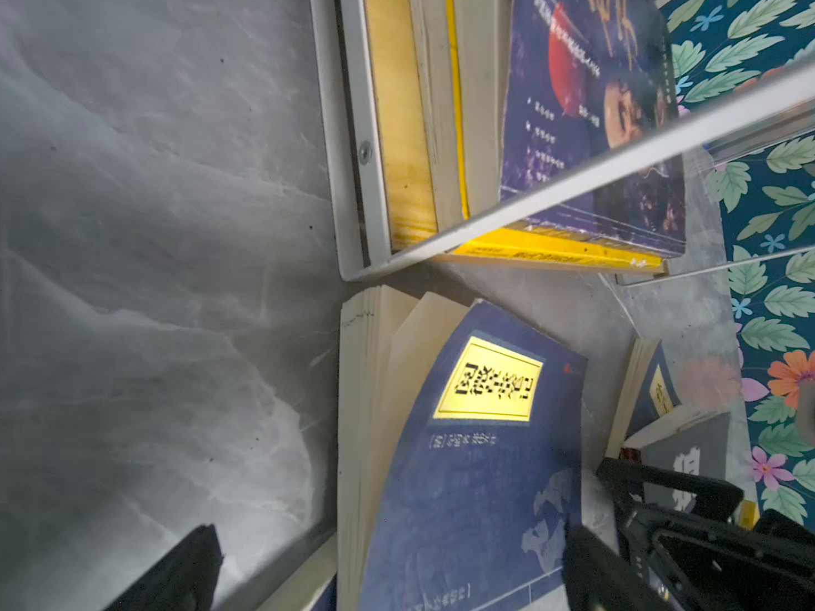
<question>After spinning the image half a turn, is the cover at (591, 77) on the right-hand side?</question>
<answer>no</answer>
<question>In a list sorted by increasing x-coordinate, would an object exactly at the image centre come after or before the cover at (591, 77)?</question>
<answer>before</answer>
